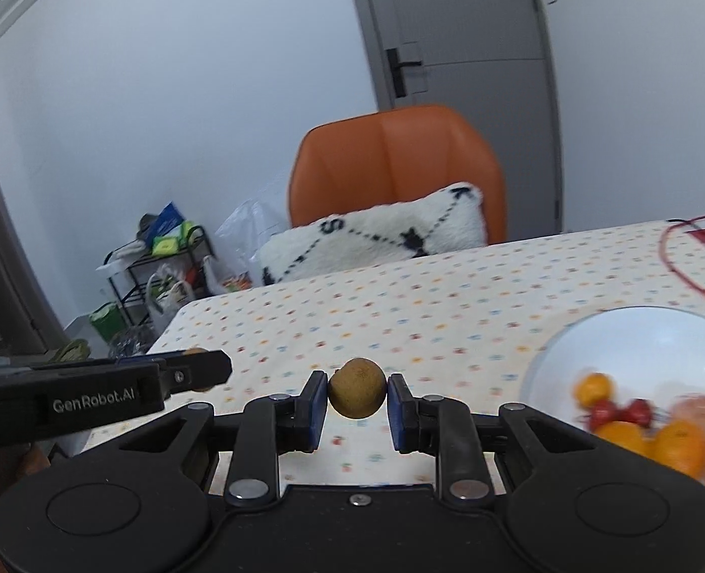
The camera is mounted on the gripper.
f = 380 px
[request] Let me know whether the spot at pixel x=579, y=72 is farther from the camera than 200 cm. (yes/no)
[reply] no
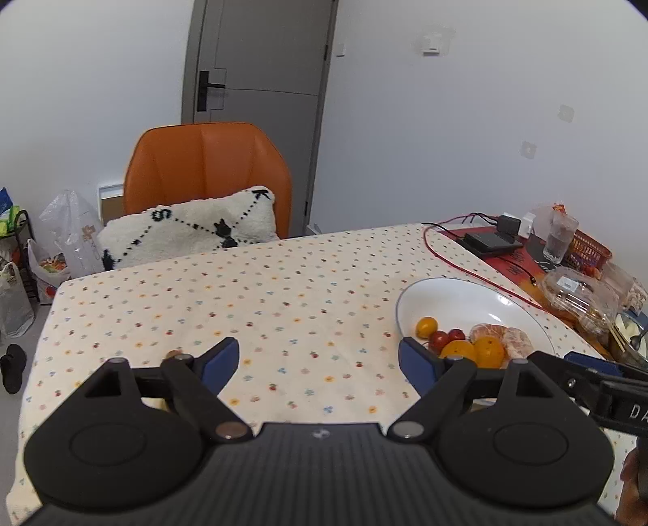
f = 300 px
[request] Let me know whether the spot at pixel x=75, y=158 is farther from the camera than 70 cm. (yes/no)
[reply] yes
